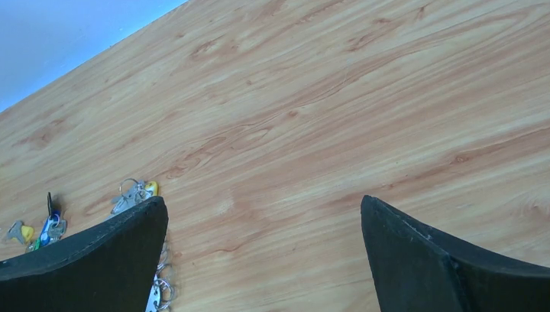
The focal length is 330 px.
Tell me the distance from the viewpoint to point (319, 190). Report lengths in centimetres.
29cm

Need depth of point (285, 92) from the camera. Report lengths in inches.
14in

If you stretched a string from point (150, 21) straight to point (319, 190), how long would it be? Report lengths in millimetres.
498mm

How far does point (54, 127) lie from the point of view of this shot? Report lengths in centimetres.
54cm

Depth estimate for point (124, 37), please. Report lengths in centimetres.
62cm

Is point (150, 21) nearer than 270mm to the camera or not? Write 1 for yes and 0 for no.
0

